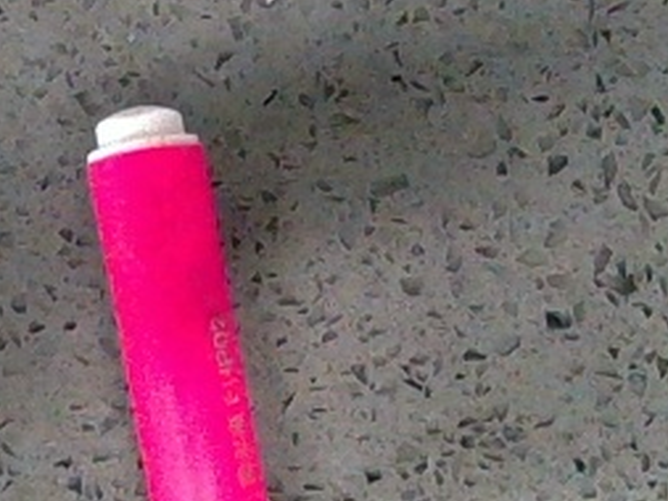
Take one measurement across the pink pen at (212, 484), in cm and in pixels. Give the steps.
Real size ≈ 1.5 cm
Edge pixels: (151, 496), (262, 475)
Apparent size = √((262 - 151)² + (496 - 475)²) = 113 px
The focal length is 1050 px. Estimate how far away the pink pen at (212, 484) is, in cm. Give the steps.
Distance = focal length · real size / apparent size = 1050 · 1.5 / 113 = 13.9 cm
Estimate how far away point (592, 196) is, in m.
0.138
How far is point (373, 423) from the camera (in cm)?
14.2
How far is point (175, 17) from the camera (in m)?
0.145
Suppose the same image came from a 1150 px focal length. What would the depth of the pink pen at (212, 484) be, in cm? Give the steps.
Distance = focal length · real size / apparent size = 1150 · 1.5 / 113 = 15.3 cm
